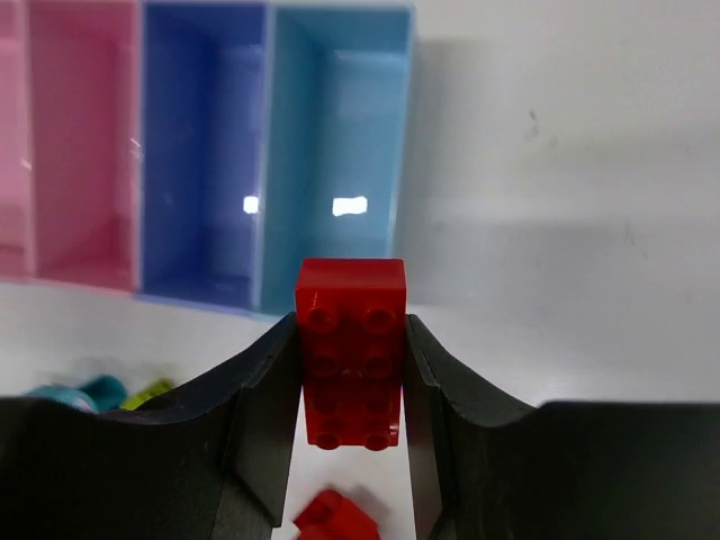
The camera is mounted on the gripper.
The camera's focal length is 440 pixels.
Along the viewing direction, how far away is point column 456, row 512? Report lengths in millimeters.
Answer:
Roughly 63 millimeters from the viewpoint.
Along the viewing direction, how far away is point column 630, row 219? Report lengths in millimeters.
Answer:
Roughly 272 millimeters from the viewpoint.
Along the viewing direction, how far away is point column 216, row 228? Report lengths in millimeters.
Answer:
Roughly 318 millimeters from the viewpoint.
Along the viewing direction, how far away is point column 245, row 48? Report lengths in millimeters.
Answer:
Roughly 294 millimeters from the viewpoint.
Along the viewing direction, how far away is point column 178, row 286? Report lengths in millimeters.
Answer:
Roughly 277 millimeters from the viewpoint.
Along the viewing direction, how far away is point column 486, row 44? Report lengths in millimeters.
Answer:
Roughly 272 millimeters from the viewpoint.
